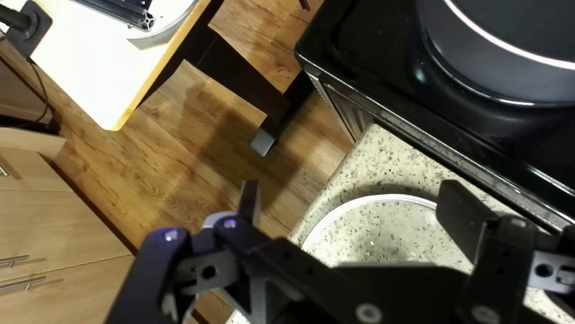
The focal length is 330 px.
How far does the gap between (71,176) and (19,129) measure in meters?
0.291

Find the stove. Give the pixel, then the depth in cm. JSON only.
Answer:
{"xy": [382, 59], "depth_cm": 29.1}

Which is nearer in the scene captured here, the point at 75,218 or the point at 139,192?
the point at 75,218

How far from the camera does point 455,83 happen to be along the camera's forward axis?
0.272m

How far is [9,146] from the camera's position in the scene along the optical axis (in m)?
1.428

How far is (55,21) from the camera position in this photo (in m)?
0.571

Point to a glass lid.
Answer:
[382,229]

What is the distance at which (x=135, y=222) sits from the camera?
1447 mm

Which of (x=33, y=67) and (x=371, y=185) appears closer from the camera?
(x=371, y=185)

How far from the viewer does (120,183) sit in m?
1.496

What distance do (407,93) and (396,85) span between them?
12 mm

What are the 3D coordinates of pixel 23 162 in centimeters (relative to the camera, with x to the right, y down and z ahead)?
(-112.9, -0.2, 139.7)

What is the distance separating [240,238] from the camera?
108 millimetres

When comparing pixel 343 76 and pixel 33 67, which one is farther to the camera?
pixel 33 67

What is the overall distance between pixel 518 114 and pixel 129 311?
11.42 inches

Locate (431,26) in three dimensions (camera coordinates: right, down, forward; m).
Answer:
(0.102, -0.098, 0.237)

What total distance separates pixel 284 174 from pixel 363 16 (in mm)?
971

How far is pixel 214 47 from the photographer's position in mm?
652

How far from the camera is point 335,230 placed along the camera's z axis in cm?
33.5
